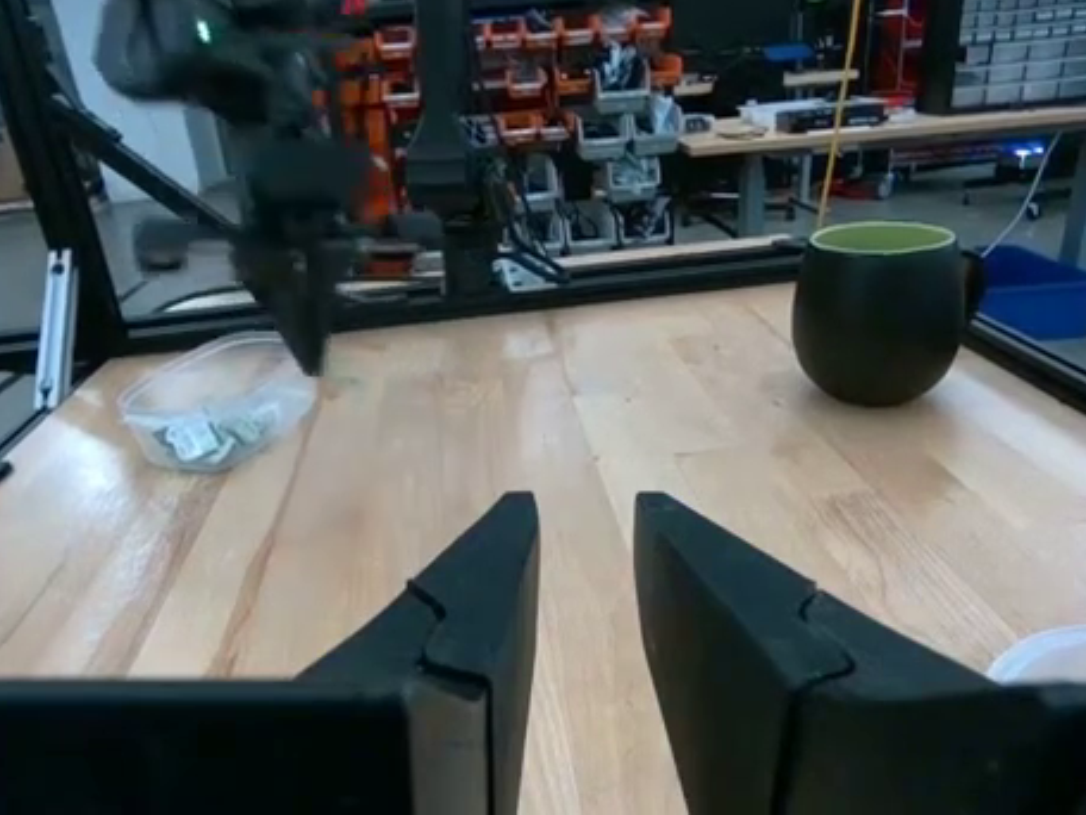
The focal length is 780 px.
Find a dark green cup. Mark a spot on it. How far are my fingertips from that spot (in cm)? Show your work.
Where the fingertips would meet: at (580, 523), depth ≈ 10.9 cm
Dark green cup: at (879, 310), depth ≈ 46.1 cm
Ahead = object depth - fingertip depth = 46.1 - 10.9 = 35.2 cm
Right of the fingertips ≈ 21.4 cm
Down from the fingertips ≈ -6.7 cm
Total distance = √(ahead² + right² + down²) = √(35.2² + 21.4² + (-6.7)²) = 41.7 cm
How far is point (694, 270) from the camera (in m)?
0.763
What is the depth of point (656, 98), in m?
2.316
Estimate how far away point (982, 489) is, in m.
0.406
